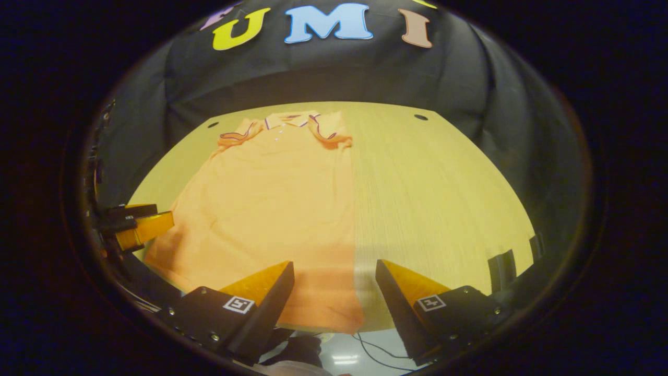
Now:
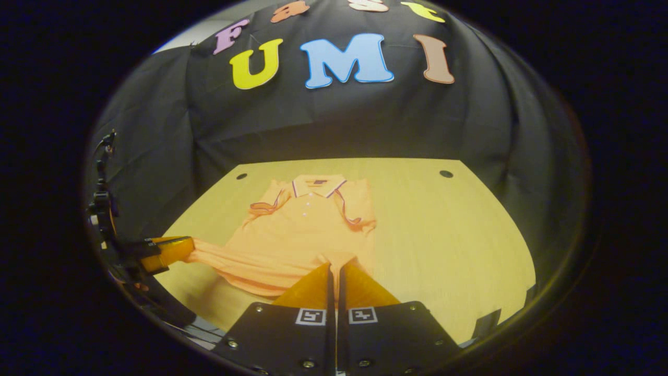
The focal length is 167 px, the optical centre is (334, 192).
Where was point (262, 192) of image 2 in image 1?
[233, 130]
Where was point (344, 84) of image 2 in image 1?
[323, 39]
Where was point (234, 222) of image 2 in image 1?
[202, 159]
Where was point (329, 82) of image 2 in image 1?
[308, 38]
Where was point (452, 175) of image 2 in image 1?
[427, 119]
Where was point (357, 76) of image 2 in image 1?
[337, 33]
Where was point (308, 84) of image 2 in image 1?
[287, 40]
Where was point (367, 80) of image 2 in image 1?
[347, 36]
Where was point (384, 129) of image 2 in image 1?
[359, 77]
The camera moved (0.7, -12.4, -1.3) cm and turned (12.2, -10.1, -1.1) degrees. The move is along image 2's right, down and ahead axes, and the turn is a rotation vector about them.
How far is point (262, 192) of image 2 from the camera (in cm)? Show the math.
Match in image 1: (233, 130)
Lens distortion: too large to triangulate
Depth by eye ≈ 52.9 cm
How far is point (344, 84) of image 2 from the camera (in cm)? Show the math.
Match in image 1: (323, 39)
Lens distortion: too large to triangulate
Depth by eye ≈ 51.9 cm
